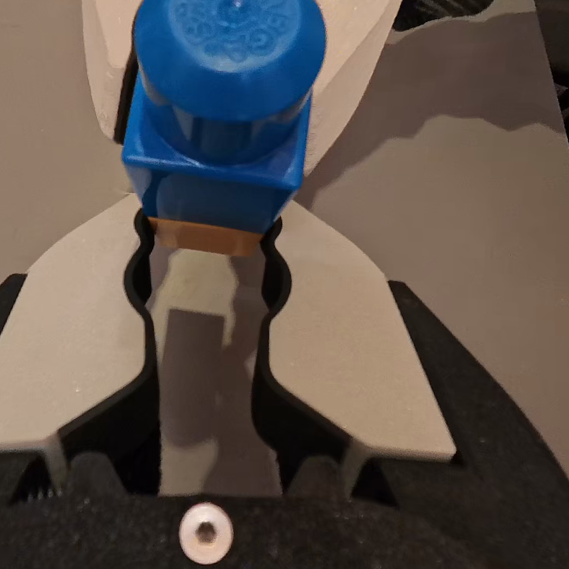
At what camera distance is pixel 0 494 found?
0.176 feet

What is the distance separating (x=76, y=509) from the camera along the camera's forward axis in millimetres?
51

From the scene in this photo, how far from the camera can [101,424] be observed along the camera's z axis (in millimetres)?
65

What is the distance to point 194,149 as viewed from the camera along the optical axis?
6.7 centimetres

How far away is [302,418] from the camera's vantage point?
72 millimetres

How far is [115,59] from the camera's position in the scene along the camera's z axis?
10.3 cm

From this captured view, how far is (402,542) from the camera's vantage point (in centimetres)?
5.6

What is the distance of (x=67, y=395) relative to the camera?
6.6 centimetres
